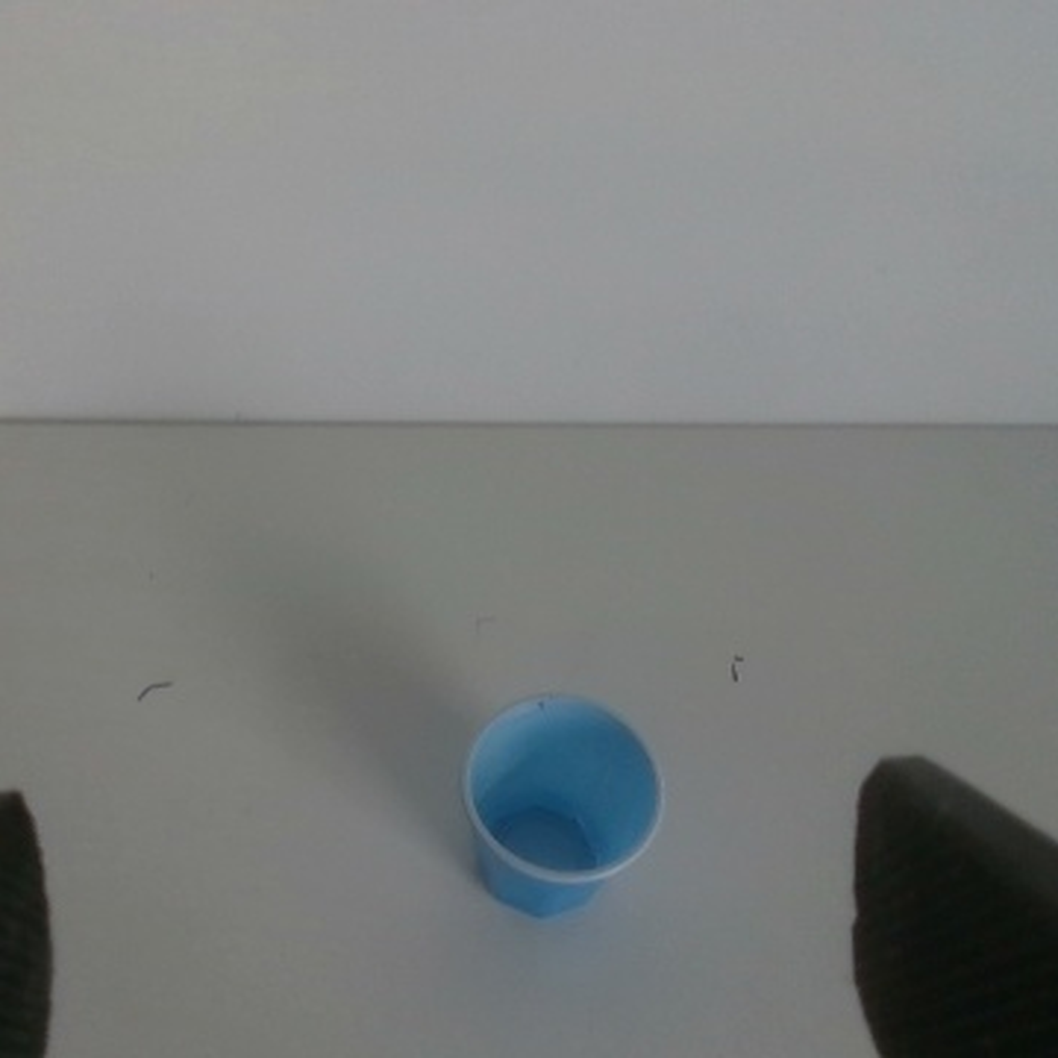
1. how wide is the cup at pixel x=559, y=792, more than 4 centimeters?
Yep.
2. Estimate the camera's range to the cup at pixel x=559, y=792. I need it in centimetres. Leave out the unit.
52.0
